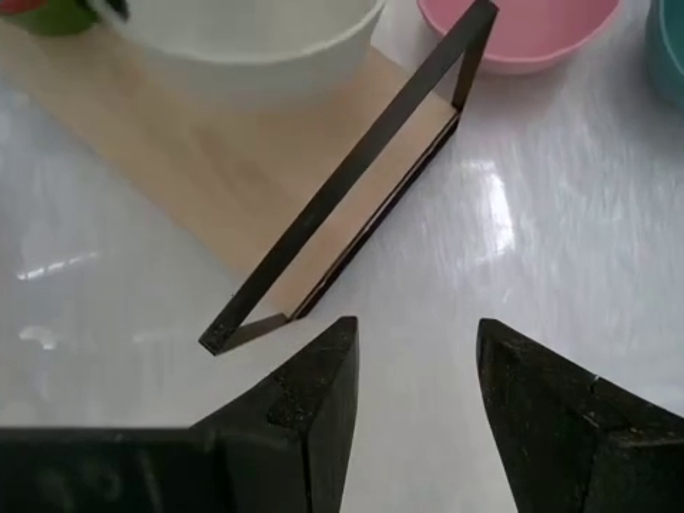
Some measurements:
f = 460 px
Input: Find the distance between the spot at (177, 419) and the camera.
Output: 41.4 cm
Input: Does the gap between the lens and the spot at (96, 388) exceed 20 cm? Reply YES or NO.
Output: YES
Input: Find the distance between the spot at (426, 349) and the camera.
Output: 38.2 cm
